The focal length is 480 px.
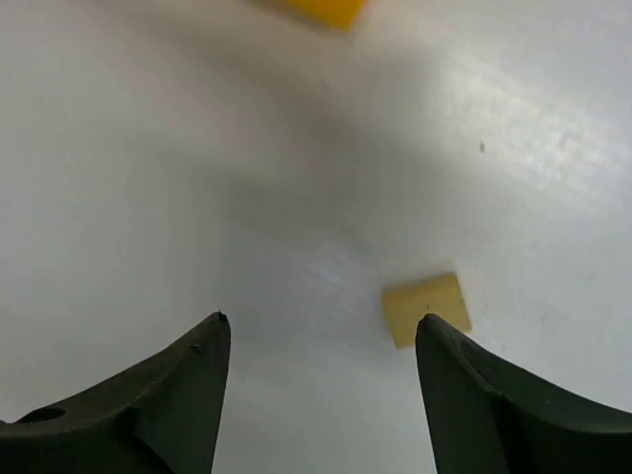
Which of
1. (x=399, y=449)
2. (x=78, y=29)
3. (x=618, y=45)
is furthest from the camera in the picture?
(x=399, y=449)

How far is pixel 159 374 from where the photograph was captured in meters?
0.09

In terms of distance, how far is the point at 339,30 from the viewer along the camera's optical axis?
17.6 centimetres

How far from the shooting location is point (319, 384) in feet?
0.71

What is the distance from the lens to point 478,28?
0.17 metres

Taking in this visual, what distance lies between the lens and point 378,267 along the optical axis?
0.651 feet

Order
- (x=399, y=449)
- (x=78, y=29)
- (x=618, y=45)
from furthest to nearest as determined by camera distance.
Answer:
(x=399, y=449)
(x=78, y=29)
(x=618, y=45)

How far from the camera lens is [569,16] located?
0.537ft

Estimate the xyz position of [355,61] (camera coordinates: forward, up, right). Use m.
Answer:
(0.179, 0.065, 0.015)

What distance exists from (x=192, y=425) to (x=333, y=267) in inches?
4.19

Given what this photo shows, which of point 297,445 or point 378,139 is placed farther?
point 297,445

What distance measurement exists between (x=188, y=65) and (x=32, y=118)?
0.07 meters

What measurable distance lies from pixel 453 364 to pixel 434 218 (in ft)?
0.31

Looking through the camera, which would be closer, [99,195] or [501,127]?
[501,127]

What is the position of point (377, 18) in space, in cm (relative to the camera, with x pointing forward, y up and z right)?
(17.4, 7.9, 2.2)

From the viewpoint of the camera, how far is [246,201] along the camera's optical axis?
0.20 meters

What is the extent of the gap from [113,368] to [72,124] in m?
0.12

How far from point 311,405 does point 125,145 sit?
0.14 m

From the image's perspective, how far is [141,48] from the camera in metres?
0.19

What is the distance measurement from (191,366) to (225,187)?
0.352 feet

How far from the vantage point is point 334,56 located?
0.588 feet

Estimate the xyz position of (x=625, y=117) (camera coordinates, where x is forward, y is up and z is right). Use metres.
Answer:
(0.169, 0.043, 0.112)

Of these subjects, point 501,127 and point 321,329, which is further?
point 321,329
